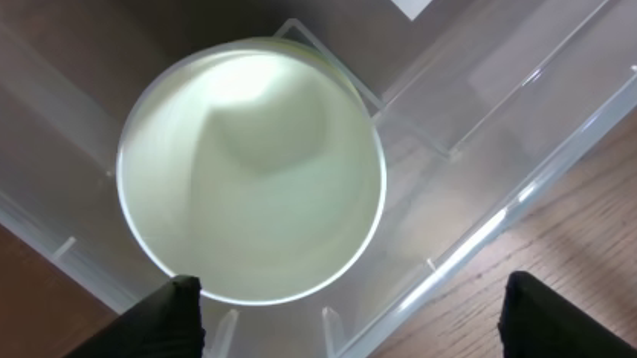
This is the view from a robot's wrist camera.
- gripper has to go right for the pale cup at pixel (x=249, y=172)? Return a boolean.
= False
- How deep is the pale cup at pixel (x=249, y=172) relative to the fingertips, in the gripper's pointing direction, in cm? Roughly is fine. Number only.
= 7
